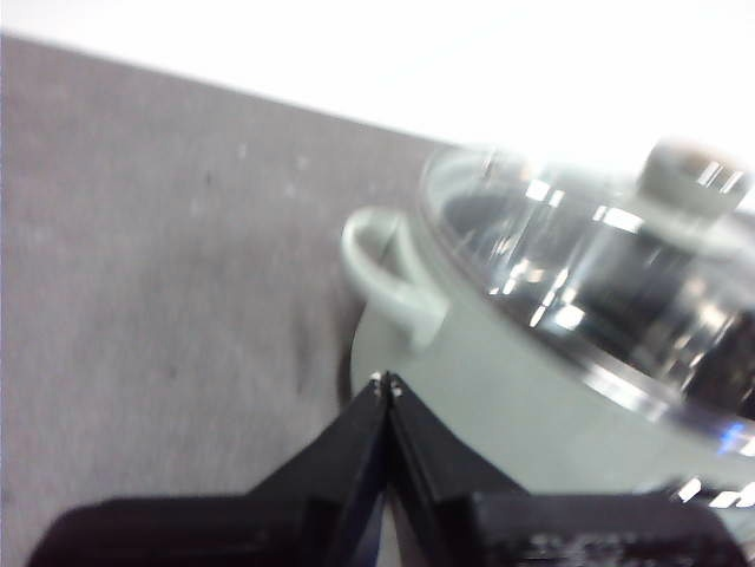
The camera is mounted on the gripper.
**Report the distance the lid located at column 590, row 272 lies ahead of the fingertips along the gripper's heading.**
Around 0.228 m forward.

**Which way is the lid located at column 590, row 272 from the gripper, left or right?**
It's right for the lid located at column 590, row 272.

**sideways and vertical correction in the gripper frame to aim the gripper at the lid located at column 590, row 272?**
The gripper should go 0.138 m right and 0.048 m down.

